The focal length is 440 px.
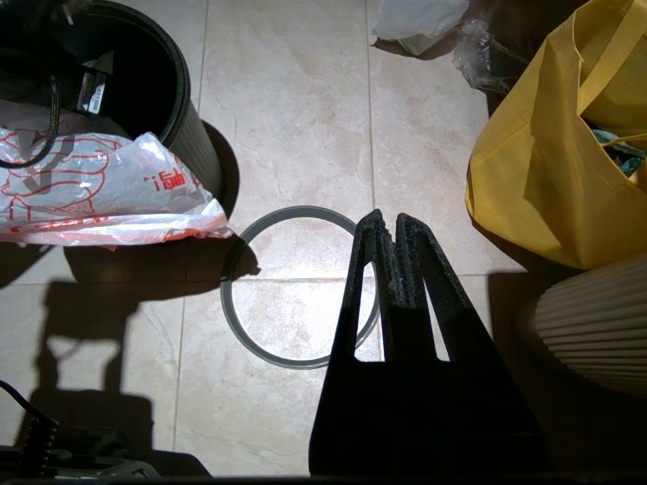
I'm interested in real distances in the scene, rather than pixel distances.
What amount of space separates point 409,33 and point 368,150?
210 millimetres

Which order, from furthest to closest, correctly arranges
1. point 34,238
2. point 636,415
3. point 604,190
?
1. point 636,415
2. point 34,238
3. point 604,190

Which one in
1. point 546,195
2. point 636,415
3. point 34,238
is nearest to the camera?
point 34,238

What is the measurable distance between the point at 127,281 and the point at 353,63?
1.775 ft

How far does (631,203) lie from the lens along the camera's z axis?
38.3 cm

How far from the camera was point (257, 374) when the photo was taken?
662 mm

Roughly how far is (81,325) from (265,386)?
30.2 cm

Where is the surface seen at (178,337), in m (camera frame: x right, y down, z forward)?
(-0.221, 0.145, 0.686)

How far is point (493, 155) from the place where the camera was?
625 mm

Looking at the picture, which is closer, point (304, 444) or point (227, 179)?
point (304, 444)

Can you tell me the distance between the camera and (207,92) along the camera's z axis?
2.619ft

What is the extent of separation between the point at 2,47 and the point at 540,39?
0.74 metres

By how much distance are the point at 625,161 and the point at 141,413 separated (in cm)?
72.5

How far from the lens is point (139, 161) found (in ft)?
1.46

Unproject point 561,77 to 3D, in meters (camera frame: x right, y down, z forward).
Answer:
(0.254, -0.177, 0.447)

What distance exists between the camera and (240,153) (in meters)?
0.76

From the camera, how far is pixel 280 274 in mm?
702

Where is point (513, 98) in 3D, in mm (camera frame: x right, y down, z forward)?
(258, -197, 573)

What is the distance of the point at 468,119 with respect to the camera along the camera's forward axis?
757mm

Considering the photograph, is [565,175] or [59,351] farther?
[59,351]

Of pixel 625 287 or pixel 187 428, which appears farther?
pixel 187 428

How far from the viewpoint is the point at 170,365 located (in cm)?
67.5

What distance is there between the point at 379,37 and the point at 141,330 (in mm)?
625
